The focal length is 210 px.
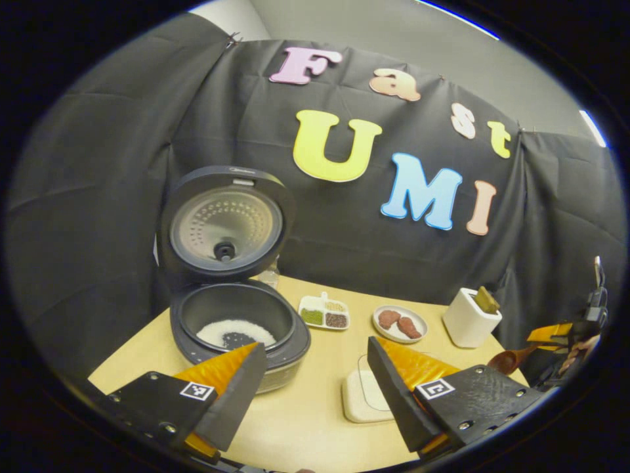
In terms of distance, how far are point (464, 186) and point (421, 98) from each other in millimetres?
525

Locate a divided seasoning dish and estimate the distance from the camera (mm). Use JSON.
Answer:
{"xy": [323, 313], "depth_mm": 641}

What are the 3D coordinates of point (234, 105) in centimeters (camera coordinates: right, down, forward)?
(-34.8, -64.6, 68.8)

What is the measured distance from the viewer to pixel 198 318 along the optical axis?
13.71 inches

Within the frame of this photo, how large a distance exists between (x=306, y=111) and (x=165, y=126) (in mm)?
604

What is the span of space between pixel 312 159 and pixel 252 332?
2.280ft

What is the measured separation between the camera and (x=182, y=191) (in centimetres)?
25.1

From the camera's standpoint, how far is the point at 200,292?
0.363 metres

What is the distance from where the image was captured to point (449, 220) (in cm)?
83.2

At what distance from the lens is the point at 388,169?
0.779m

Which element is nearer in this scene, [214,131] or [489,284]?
[214,131]

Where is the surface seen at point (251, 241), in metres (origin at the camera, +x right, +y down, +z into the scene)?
(-0.132, 0.011, 0.417)

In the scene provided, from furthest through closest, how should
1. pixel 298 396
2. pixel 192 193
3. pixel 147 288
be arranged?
pixel 147 288 > pixel 298 396 > pixel 192 193

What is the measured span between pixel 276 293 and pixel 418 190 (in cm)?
73.9

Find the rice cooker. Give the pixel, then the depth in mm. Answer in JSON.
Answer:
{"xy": [237, 328], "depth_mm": 408}

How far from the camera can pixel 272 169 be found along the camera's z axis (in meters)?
0.777

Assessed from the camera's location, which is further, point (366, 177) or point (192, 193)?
point (366, 177)

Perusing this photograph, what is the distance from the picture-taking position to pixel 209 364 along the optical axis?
0.092 meters

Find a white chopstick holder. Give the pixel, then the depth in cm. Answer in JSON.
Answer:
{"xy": [471, 318], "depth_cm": 50.6}

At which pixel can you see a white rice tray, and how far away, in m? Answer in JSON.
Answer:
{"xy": [363, 397], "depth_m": 0.266}

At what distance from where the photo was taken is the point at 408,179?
2.585 feet
